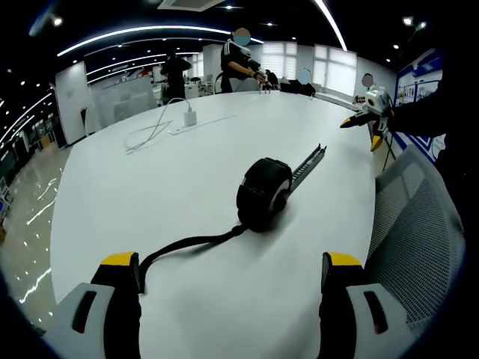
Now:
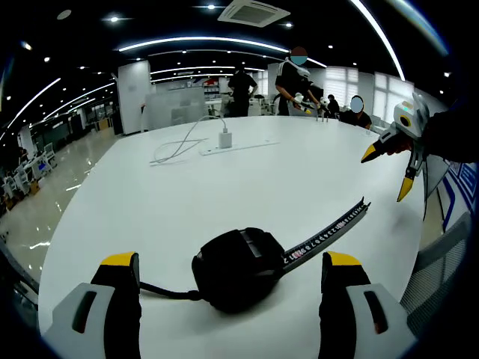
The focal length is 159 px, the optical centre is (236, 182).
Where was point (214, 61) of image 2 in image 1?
[149, 51]
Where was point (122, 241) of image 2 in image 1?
[139, 220]
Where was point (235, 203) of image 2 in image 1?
[225, 161]
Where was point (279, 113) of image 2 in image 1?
[222, 91]
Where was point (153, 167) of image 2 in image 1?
[130, 154]
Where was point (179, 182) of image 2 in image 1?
[166, 159]
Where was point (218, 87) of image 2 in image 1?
[153, 77]
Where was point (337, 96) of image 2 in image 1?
[275, 69]
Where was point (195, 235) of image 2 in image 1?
[209, 190]
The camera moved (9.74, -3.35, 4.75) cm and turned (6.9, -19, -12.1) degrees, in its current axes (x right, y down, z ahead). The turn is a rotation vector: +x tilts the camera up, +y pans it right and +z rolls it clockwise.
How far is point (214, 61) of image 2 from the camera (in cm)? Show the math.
Match in image 1: (149, 51)
Lens distortion: too large to triangulate
Depth ≈ 475.8 cm
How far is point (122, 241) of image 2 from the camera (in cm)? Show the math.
Match in image 1: (139, 220)
Lens distortion: too large to triangulate
Depth ≈ 19.5 cm
